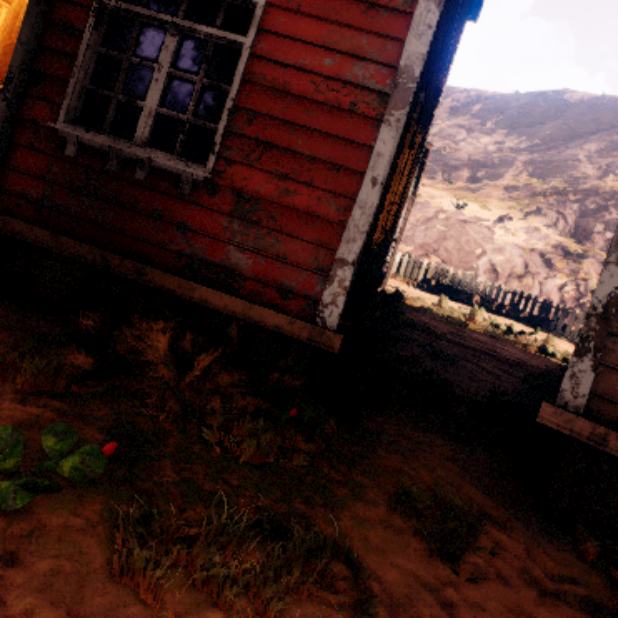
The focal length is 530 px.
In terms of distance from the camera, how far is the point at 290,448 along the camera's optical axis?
3678 millimetres

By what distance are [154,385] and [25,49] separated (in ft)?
10.1

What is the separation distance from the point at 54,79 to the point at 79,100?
0.92ft

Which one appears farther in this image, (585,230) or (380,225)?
(585,230)

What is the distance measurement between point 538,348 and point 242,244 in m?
10.3

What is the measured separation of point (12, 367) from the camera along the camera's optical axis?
11.7 feet

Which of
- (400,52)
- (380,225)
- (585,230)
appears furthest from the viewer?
(585,230)

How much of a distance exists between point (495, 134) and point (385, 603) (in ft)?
168

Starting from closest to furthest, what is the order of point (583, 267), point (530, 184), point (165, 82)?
point (165, 82), point (583, 267), point (530, 184)

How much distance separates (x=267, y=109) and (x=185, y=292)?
1.60m

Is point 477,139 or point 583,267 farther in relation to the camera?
point 477,139

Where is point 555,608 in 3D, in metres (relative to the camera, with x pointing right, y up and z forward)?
(1.27, -1.51, 2.90)

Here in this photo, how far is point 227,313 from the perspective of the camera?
4.52 m

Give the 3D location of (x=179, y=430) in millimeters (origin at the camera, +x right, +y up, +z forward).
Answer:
(-787, -715, 3465)

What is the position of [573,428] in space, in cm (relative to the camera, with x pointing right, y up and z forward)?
(179, -79, 364)

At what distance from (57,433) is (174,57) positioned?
313 centimetres

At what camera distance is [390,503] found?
338cm

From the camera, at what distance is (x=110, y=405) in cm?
353

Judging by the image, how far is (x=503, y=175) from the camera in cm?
3589

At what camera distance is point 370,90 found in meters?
3.95

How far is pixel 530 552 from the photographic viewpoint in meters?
3.38

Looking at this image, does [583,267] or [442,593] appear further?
[583,267]

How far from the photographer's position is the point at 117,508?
8.49ft
